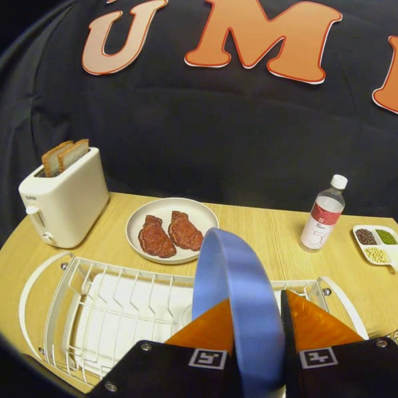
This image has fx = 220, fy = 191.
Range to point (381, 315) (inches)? ~9.4 inches
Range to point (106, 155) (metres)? ~0.665 metres
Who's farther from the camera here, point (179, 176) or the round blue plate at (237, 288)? point (179, 176)
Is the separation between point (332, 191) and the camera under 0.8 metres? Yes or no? yes
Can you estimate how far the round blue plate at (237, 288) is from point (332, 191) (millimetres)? ~336 millimetres
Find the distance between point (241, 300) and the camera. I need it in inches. ~3.7 inches
